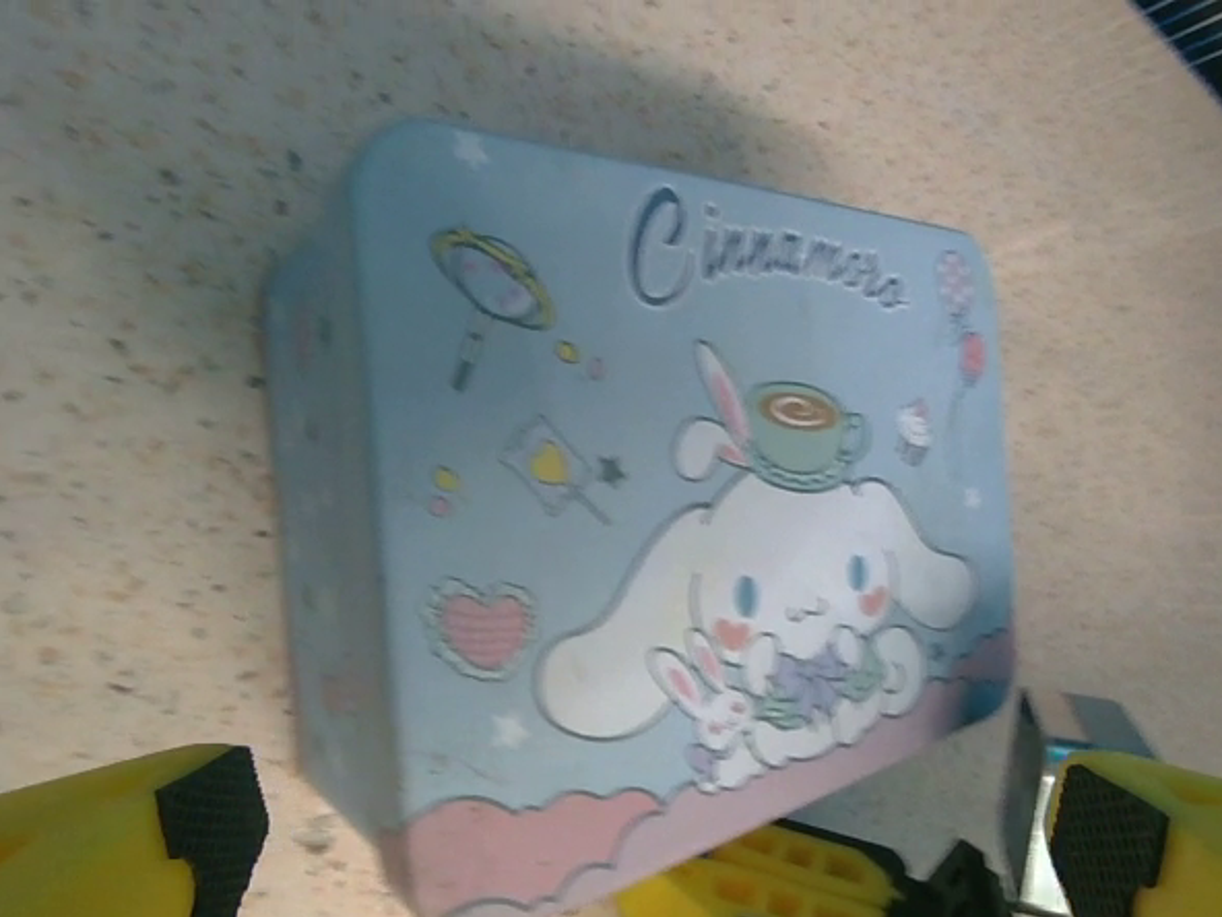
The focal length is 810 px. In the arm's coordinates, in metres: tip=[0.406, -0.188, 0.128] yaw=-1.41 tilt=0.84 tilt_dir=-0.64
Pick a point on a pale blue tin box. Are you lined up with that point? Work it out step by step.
Pale blue tin box: pixel (640, 445)
Going straight down, the gripper lands at: (487, 729)
Error right in the picture ≈ 0.029 m
Error up in the picture ≈ 0.048 m
Picture right, in the arm's axes = (cos(yaw), sin(yaw)) = (cos(-1.41), sin(-1.41)) = (0.160, -0.987)
Picture up, in the arm's axes = (-sin(yaw), cos(yaw)) = (0.987, 0.160)
Move = error right * picture right + error up * picture up = 0.029 * (0.160, -0.987) + 0.048 * (0.987, 0.160) = (0.052, -0.021) m
Goal = tip + move = (0.406, -0.188) + (0.052, -0.021) = (0.458, -0.209) m
Length of the move = sqrt(0.052^2 + (-0.021)^2) = 0.056 m
Lined up (within 0.02 m)? 0.056 >= 0.02, so no
